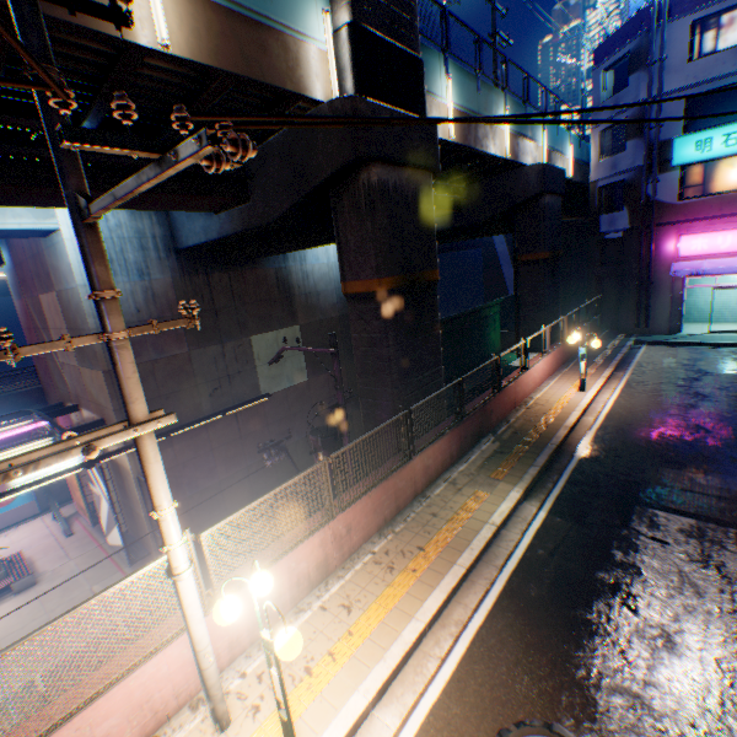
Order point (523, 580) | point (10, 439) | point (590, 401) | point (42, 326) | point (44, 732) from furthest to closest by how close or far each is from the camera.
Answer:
1. point (10, 439)
2. point (42, 326)
3. point (590, 401)
4. point (523, 580)
5. point (44, 732)

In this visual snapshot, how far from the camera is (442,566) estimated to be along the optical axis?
7.18 meters

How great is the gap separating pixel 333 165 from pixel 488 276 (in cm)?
4955

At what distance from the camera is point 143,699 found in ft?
15.7

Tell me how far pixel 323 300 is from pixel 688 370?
16.9 metres

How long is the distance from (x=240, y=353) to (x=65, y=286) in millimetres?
6818

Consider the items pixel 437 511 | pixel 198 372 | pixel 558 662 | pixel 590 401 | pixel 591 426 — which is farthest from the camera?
pixel 198 372

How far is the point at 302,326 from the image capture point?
20.7 meters

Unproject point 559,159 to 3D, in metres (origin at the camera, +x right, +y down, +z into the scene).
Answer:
(11.17, -12.28, 23.37)

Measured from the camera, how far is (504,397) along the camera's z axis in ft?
43.1

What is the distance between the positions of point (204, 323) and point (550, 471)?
14.0m

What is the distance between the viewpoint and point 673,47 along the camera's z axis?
61.5ft

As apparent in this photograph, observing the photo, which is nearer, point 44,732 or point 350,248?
point 44,732

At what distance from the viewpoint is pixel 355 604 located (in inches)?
258

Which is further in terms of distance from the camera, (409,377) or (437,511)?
(409,377)

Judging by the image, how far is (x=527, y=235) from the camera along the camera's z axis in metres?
20.5

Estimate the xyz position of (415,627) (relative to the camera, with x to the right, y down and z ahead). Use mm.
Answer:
(719, 3977, 6048)

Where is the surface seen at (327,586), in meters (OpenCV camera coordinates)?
(-0.74, 3.89, 6.99)

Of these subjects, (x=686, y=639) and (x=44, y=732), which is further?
(x=686, y=639)

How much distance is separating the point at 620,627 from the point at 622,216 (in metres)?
22.7

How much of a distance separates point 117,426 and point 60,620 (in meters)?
2.18

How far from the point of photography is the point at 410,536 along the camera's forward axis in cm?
808

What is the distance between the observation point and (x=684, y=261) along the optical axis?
68.5 feet
